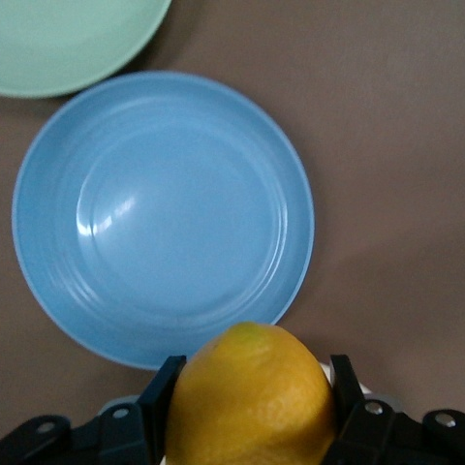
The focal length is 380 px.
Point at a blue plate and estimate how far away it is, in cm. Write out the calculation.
Position in the image: (165, 217)
Edges: (21, 269), (298, 158)
Span in the image = √((298 − 21)² + (269 − 158)²) = 298 px
Actual span ≈ 19.5 cm
Depth = focal length × actual span ÷ span in the image = 380 × 19.5 ÷ 298 = 24.9 cm
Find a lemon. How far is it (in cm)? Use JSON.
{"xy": [253, 401], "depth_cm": 11.8}
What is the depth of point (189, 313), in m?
0.262
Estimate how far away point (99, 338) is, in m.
0.251
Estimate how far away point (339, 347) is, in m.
0.287
